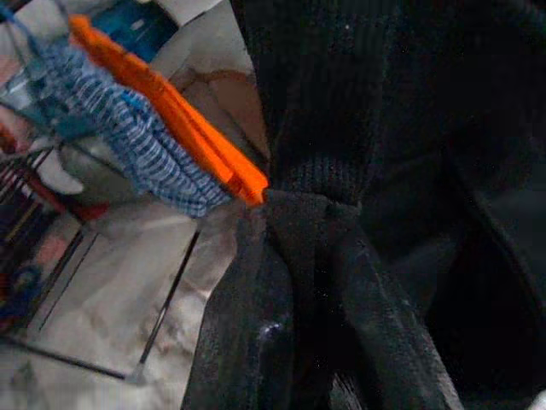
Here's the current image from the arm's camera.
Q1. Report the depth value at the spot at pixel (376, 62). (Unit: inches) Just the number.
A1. 2.5

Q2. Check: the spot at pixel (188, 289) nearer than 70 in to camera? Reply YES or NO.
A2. YES

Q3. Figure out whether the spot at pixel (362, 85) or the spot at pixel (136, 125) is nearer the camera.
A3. spot at pixel (362, 85)

